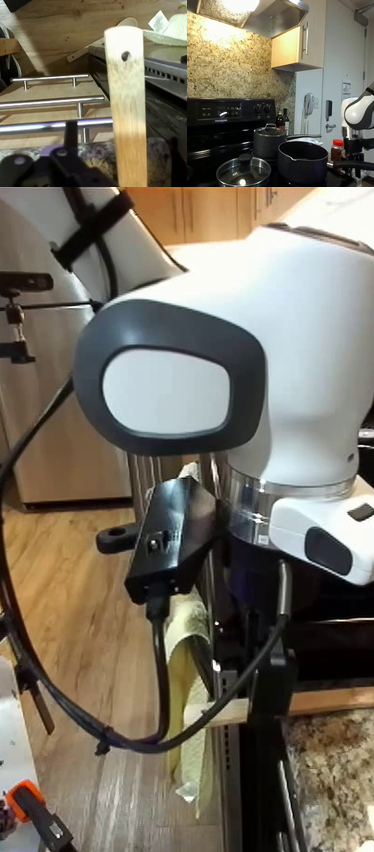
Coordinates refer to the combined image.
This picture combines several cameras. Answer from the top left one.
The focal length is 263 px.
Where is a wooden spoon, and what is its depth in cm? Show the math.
Location: (129, 116)
Endpoints: (111, 109), (145, 107)
Apparent size = √((145 - 111)² + (109 - 107)²) = 34 px
True size ≈ 2.4 cm
Depth = focal length · true size / apparent size = 263 · 2.4 / 34 = 18.6 cm
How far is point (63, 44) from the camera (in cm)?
98.3
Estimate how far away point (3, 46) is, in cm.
75.7
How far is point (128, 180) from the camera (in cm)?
19.9
